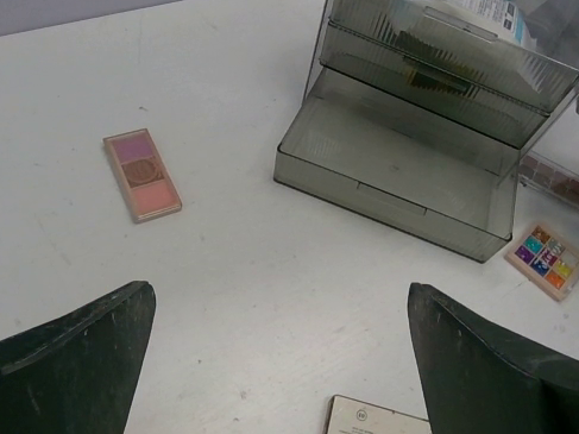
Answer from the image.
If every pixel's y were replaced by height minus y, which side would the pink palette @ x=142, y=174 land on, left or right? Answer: left
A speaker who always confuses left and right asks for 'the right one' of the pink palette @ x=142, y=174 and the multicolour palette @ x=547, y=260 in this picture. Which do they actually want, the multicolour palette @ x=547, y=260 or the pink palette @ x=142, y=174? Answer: the pink palette
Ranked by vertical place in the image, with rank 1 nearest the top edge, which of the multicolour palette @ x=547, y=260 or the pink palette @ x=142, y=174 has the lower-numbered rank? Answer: the pink palette
